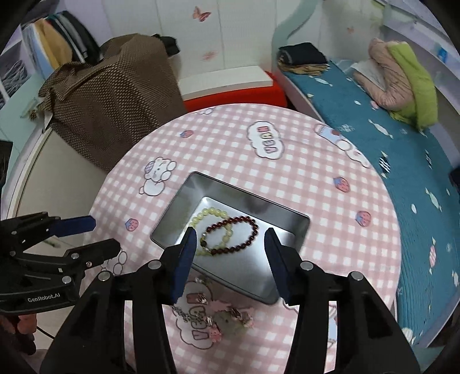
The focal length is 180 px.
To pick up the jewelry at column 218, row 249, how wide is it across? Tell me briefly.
roughly 4.2 cm
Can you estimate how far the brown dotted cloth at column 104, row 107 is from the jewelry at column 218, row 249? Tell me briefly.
Just about 65.9 cm.
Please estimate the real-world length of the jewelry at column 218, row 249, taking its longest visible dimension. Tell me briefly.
Maybe 7.6 cm.
